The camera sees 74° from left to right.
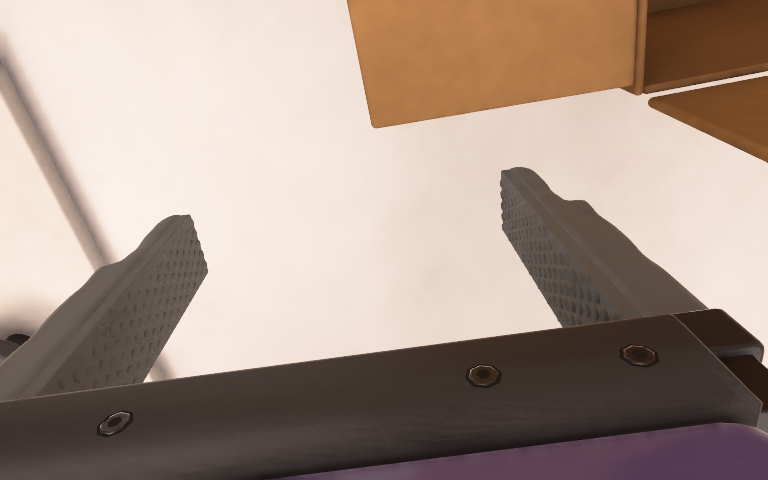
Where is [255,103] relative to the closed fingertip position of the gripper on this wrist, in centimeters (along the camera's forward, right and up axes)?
(13.0, -6.7, 7.8)

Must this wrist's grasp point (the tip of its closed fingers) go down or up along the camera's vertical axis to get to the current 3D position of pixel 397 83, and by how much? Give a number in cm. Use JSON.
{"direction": "up", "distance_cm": 3.9}

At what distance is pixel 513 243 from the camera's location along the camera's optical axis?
174 millimetres

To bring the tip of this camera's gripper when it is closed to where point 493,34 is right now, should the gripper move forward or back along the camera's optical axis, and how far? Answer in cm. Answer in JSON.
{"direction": "back", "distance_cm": 4.4}

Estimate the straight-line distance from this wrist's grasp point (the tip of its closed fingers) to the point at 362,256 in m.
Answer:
0.184

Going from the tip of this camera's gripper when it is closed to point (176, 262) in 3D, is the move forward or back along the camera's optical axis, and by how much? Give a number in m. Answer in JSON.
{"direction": "back", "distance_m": 0.022}

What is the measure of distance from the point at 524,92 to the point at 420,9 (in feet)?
0.124

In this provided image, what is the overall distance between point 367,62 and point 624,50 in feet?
0.235

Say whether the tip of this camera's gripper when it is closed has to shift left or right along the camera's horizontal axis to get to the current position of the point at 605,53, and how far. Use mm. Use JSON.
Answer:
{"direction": "right", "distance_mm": 74}

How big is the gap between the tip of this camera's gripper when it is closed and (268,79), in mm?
164

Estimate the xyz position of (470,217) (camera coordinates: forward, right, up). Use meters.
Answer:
(0.356, 0.060, 0.016)

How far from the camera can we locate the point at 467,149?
33.3 centimetres

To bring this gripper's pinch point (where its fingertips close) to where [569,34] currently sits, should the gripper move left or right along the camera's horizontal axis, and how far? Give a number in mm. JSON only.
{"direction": "right", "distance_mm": 63}

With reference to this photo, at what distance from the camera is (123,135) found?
32.2cm

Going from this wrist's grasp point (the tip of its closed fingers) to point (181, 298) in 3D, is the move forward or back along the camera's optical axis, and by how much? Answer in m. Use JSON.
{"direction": "back", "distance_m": 0.022}

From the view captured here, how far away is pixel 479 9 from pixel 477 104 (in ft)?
0.084

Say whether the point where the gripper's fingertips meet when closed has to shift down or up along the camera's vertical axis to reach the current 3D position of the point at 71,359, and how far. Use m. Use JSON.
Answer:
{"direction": "down", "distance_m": 0.032}

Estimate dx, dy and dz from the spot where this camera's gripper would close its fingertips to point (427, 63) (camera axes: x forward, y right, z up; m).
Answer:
(-0.040, 0.025, 0.044)

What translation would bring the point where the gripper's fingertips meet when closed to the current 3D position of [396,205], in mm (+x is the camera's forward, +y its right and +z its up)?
(165, 21, 17)

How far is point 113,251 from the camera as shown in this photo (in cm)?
36.0
